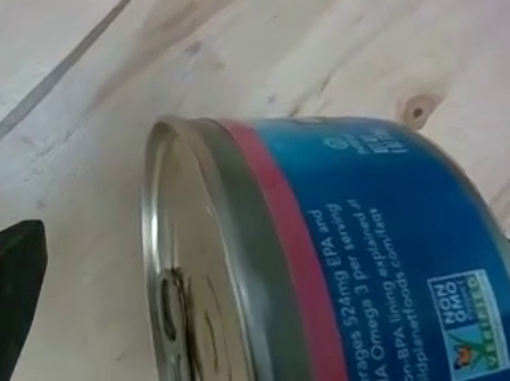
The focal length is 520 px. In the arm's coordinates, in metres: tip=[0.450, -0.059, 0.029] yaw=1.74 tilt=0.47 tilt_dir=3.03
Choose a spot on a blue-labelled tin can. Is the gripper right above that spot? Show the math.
Blue-labelled tin can: at (358, 291)
Where the gripper would land: (245, 244)
Gap right in the picture ≈ 0.004 m
Gap up in the picture ≈ -0.003 m
Picture right, in the arm's axes = (cos(yaw), sin(yaw)) = (cos(1.74), sin(1.74)) = (-0.168, 0.986)
Picture up, in the arm's axes = (-sin(yaw), cos(yaw)) = (-0.986, -0.168)
Move = gap right × picture right + gap up × picture up = 0.004 × (-0.168, 0.986) + (-0.003) × (-0.986, -0.168) = (0.002, 0.004) m
Goal = tip + move = (0.450, -0.059) + (0.002, 0.004) = (0.452, -0.055) m
Length of the move = √(0.002² + 0.004²) = 0.004 m
Lined up (within 0.02 m)? 0.004 < 0.02, so yes
